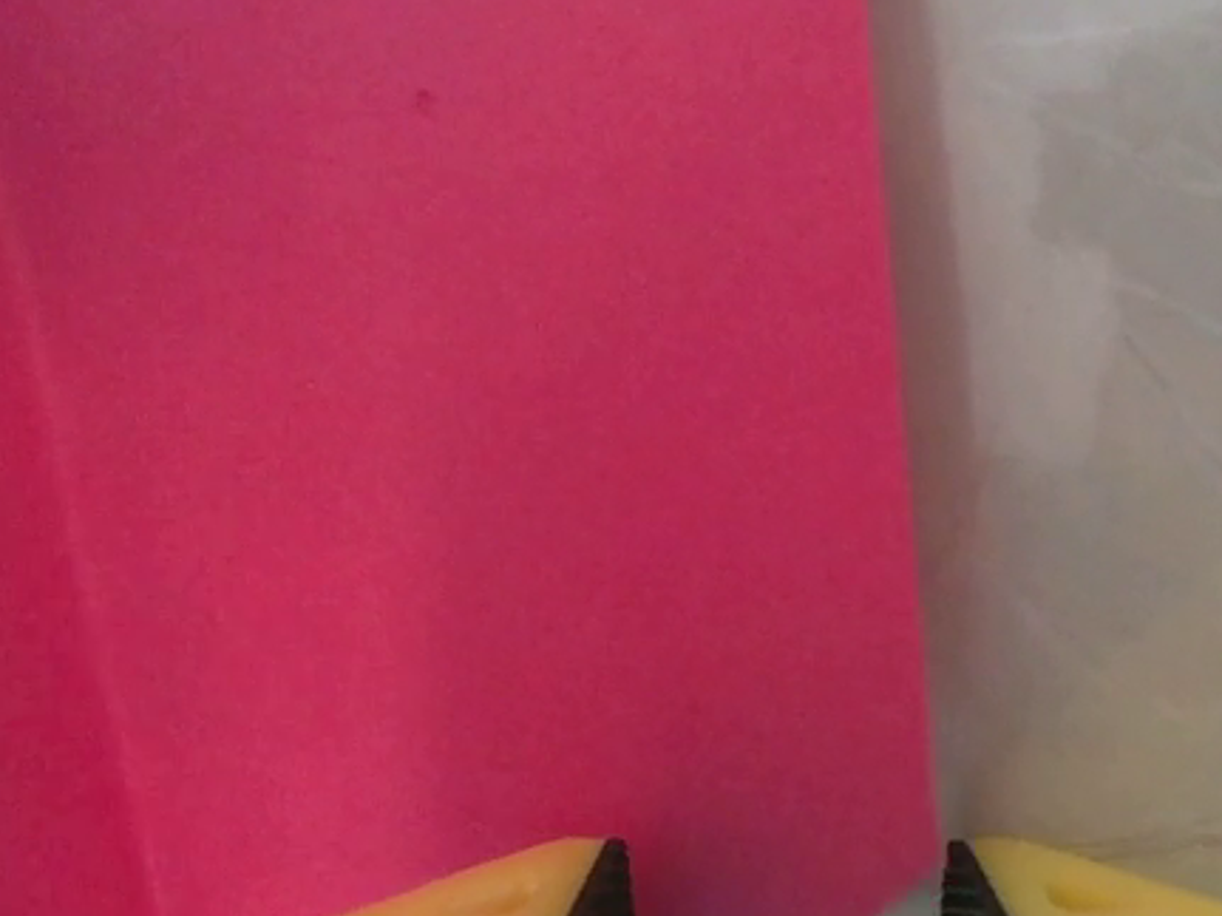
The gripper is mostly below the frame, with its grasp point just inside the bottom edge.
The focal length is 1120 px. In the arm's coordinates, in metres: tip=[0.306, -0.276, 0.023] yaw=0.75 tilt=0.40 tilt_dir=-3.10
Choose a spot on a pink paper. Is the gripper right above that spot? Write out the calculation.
Pink paper: at (412, 273)
Going straight down, the gripper lands at: (803, 867)
Offset right in the image ≈ -0.036 m
Offset up in the image ≈ 0.051 m
Image right, in the arm's axes = (cos(yaw), sin(yaw)) = (cos(0.75), sin(0.75)) = (0.732, 0.682)
Image up, in the arm's axes = (-sin(yaw), cos(yaw)) = (-0.682, 0.732)
Move = offset right · image right + offset up · image up = -0.036 · (0.732, 0.682) + 0.051 · (-0.682, 0.732) = (-0.061, 0.013) m
Target = tip + move = (0.306, -0.276) + (-0.061, 0.013) = (0.245, -0.263) m
Length of the move = √((-0.061)² + 0.013²) = 0.062 m
Lined up (within 0.02 m)? 0.062 ≥ 0.02, so no
